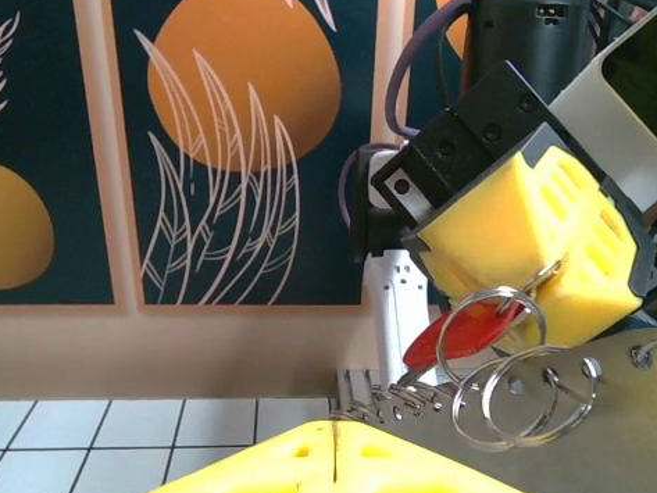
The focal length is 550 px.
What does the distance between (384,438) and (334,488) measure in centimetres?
1.7

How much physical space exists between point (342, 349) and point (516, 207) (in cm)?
70.8

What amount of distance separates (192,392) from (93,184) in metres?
0.336

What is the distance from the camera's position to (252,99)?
0.675 m

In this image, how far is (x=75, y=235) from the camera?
731 mm

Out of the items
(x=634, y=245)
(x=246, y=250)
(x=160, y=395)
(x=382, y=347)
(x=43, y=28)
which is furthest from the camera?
(x=160, y=395)

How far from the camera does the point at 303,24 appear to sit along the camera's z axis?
645 millimetres

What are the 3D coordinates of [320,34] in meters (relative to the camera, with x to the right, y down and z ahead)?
(-0.010, -0.251, 0.651)

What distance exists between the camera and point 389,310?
0.534 meters

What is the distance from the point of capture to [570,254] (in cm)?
13.1

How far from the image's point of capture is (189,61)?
25.72 inches

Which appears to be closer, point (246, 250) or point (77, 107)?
point (77, 107)

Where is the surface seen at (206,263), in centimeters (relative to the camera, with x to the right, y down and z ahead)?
(-16.9, 2.3, 75.7)

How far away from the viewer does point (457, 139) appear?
0.196 meters

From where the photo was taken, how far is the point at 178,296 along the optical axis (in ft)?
2.538

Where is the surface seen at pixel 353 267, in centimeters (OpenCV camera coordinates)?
(3.5, 2.9, 77.3)

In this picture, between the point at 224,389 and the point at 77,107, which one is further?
the point at 224,389

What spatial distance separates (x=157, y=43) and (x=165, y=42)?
10 mm

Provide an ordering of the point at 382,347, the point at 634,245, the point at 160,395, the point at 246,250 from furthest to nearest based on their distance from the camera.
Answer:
the point at 160,395, the point at 246,250, the point at 382,347, the point at 634,245

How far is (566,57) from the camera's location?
0.824 feet

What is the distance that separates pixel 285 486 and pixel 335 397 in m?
0.757

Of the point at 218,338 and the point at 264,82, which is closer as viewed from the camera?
the point at 264,82

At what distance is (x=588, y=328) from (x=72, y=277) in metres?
0.747
